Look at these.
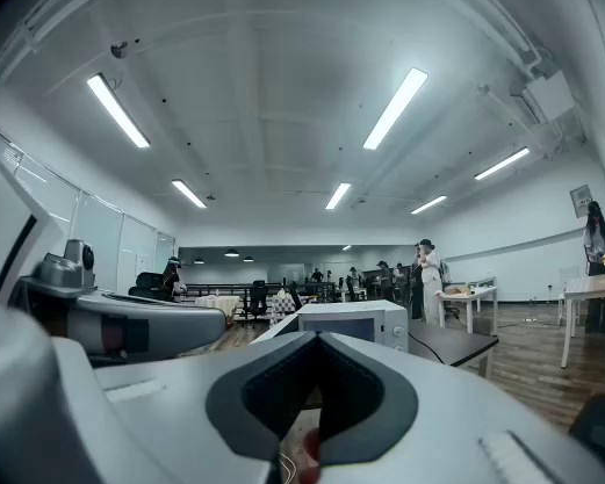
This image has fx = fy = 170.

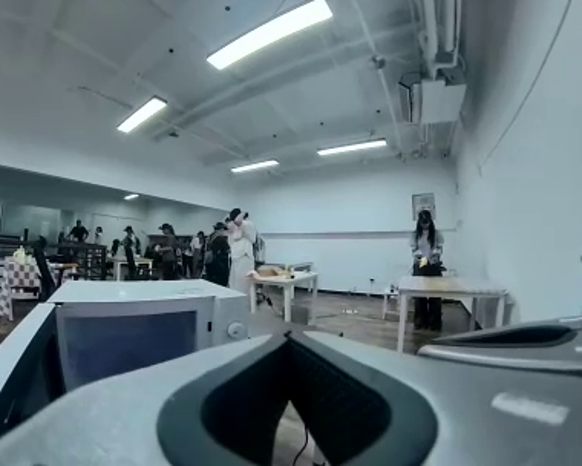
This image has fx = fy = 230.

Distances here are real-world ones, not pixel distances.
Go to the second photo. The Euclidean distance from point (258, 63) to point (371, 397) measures 3.58 metres.
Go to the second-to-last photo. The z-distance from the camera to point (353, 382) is 0.07 metres.
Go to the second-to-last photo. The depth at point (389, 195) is 4.57 metres.
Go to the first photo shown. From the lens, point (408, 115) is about 2.19 metres away.
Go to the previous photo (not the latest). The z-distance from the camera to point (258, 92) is 2.22 metres.
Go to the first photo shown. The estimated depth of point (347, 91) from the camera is 2.13 metres.
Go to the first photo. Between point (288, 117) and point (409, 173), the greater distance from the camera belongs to point (409, 173).
